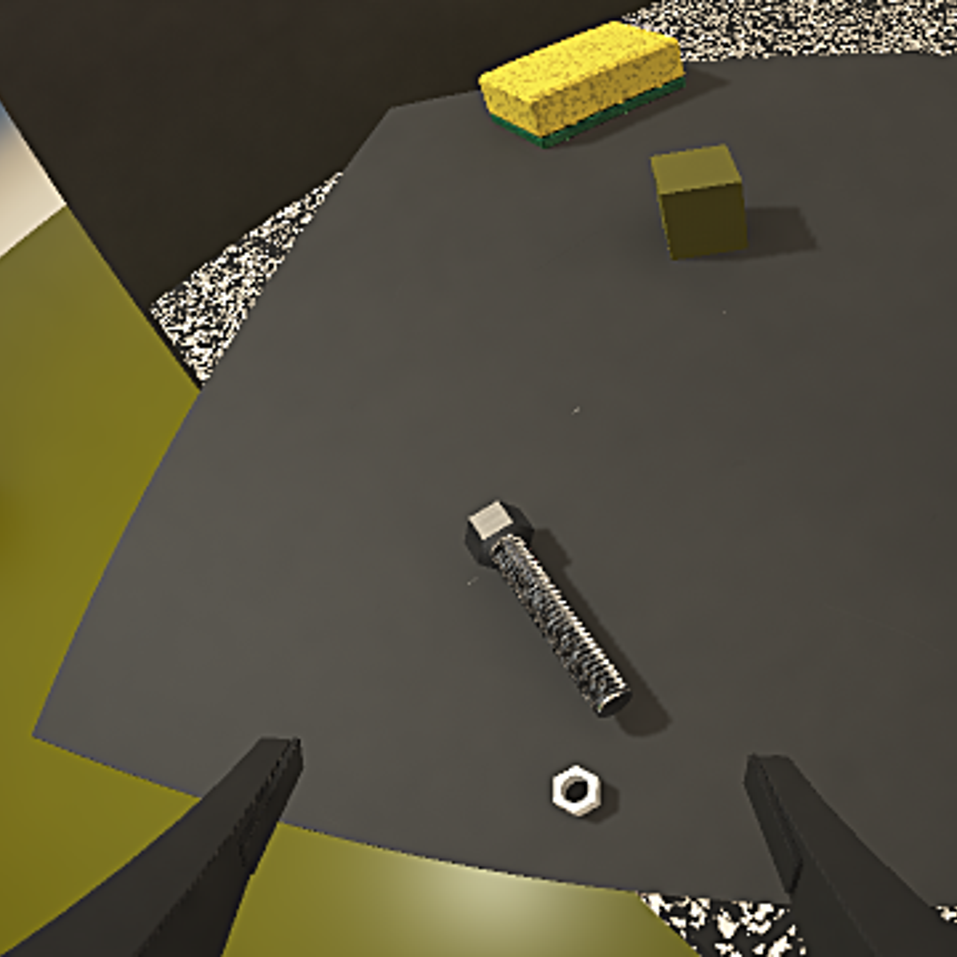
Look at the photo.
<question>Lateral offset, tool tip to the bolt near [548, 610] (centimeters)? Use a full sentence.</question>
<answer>The side-to-side move that centers the gripper on the bolt near [548, 610] is 0.4 cm right.</answer>
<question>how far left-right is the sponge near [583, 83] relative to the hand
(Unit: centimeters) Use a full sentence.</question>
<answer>The lateral offset of the sponge near [583, 83] from the gripper fingertips is 2.3 cm right.</answer>
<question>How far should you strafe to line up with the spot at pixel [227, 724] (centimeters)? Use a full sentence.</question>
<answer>The side offset from the fingertips to the spot at pixel [227, 724] works out to 8.7 cm left.</answer>
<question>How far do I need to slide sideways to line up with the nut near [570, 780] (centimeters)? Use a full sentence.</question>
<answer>The sideways correction needed to align the end effector with the nut near [570, 780] is 0.9 cm right.</answer>
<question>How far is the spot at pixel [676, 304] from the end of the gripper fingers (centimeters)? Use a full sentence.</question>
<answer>The Euclidean distance from the gripper fingertips to the spot at pixel [676, 304] is 19.3 cm.</answer>
